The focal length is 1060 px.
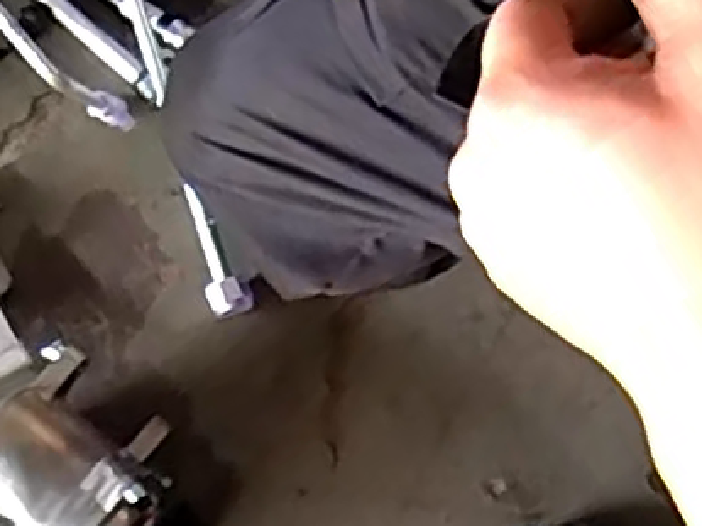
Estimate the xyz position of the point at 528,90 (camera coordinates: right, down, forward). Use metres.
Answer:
(0.042, -0.042, 0.264)

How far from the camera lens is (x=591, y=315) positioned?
10.87 inches

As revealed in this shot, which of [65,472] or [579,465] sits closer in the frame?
[65,472]

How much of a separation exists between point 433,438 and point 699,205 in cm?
51.1

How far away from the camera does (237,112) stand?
619 mm

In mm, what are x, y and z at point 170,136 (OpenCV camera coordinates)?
(-116, -79, 670)

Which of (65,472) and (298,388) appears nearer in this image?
(65,472)

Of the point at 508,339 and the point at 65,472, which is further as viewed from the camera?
the point at 508,339

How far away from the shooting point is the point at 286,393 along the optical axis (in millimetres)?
739

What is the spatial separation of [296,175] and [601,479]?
1.033 feet

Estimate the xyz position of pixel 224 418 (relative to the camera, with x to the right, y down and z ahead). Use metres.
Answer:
(-0.090, 0.109, 0.731)

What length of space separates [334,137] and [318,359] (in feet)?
0.72

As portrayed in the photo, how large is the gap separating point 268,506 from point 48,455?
16.2 centimetres

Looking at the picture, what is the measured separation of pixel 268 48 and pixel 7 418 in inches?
10.86

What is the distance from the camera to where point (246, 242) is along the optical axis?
68.1 cm

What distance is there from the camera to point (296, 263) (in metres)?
0.65

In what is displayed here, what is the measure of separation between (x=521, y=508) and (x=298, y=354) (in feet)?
0.61

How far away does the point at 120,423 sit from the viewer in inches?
28.37

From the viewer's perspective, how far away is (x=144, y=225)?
768 millimetres

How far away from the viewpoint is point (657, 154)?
0.25m

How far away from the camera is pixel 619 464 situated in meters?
0.74
